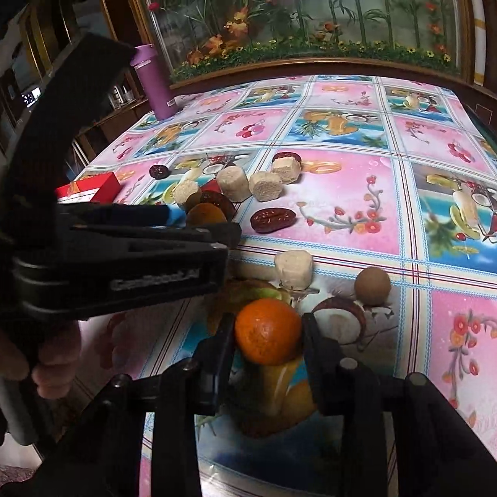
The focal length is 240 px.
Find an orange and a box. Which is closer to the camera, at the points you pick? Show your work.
Orange: pixel (267, 327), depth: about 10.5 cm
Box: pixel (102, 189), depth: about 24.2 cm
Compare the depths: 10.5 < 24.2
Closer: orange
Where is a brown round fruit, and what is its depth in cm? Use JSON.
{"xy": [371, 285], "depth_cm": 11.8}
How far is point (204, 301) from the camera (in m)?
0.15
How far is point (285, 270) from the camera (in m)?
0.14
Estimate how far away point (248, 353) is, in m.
0.11
